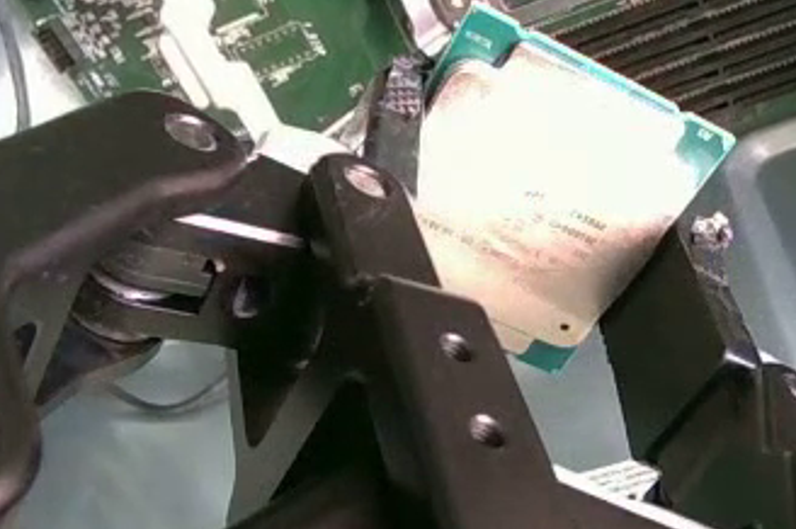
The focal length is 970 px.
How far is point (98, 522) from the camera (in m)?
0.249
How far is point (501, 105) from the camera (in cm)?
14.0
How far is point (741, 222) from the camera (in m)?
0.243
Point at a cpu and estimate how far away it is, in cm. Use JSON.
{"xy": [549, 188], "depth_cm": 14.5}
